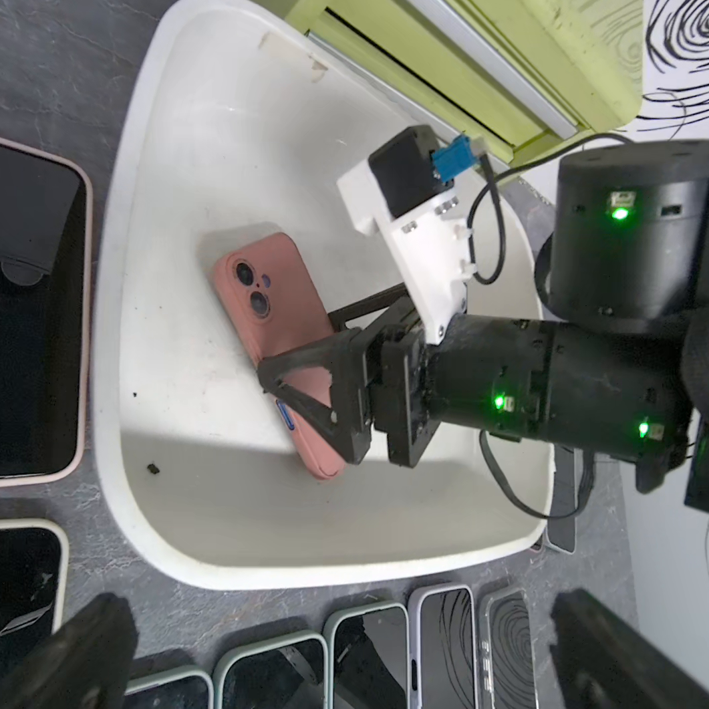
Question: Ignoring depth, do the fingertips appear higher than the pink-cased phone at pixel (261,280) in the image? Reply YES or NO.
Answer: NO

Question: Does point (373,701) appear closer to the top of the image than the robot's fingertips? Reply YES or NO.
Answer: NO

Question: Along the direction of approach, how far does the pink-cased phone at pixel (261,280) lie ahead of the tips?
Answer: ~20.0 centimeters

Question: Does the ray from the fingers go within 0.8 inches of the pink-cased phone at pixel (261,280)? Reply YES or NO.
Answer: NO

